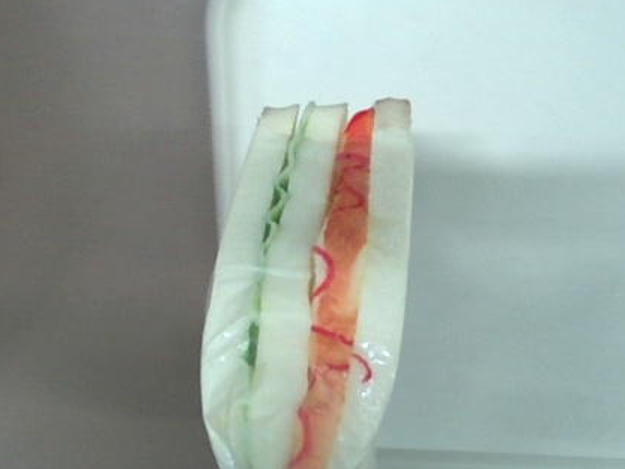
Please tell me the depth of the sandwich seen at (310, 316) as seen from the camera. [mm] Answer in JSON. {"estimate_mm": 134}
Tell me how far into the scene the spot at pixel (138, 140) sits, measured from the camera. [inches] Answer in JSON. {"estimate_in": 11.1}
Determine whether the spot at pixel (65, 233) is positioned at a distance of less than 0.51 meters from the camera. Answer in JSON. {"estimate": true}
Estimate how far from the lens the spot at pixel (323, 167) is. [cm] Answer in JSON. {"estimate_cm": 16.0}
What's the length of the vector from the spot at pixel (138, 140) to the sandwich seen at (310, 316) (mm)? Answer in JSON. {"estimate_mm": 181}
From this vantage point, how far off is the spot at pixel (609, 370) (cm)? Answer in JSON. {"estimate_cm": 28.9}
